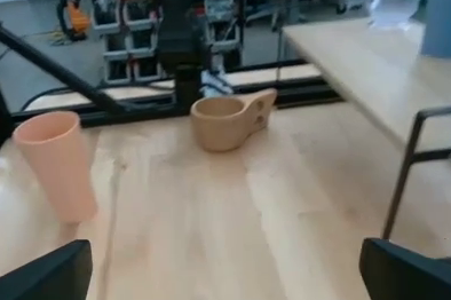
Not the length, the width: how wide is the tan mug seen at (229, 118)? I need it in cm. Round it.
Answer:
8cm.
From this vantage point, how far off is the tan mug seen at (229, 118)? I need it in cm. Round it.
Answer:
56cm.
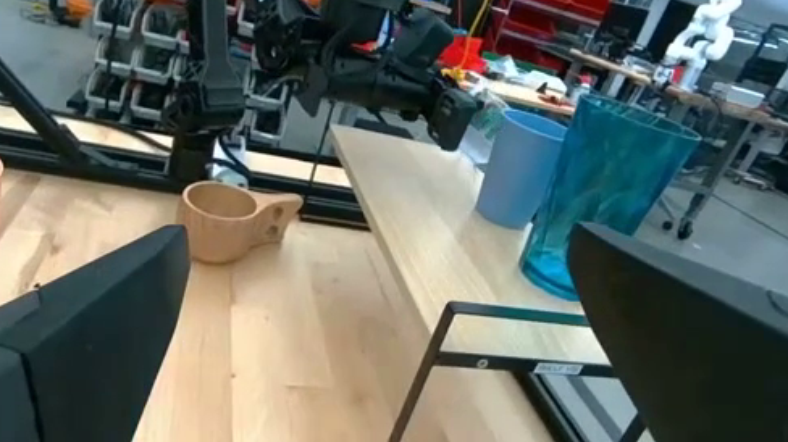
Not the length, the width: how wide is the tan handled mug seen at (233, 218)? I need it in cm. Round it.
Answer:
8cm.
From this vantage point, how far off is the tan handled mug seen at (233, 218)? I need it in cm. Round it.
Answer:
56cm.
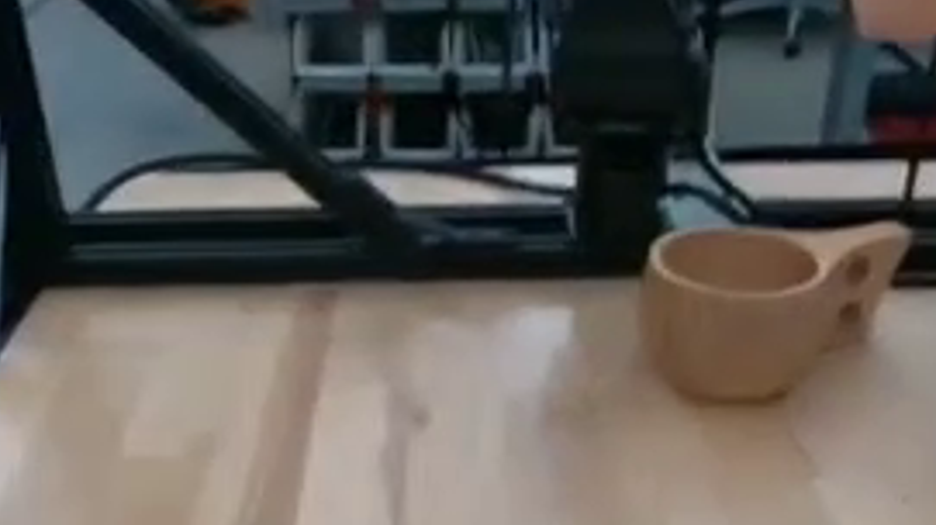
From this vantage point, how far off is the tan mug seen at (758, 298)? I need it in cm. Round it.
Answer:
53cm.
